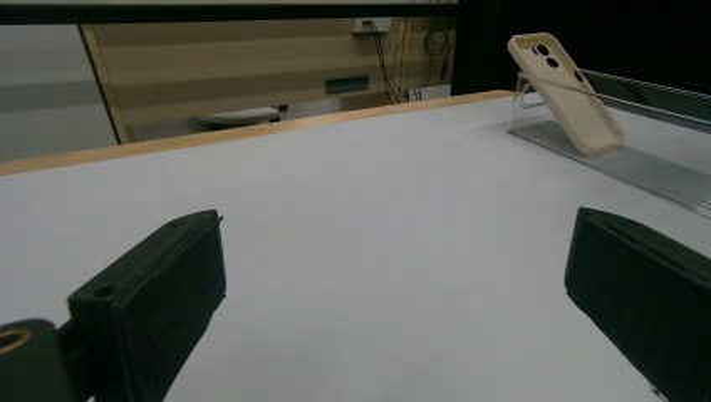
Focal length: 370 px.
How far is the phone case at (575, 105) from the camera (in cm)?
44.8
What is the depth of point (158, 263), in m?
0.07
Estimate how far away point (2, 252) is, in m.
0.24
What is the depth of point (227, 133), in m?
0.49
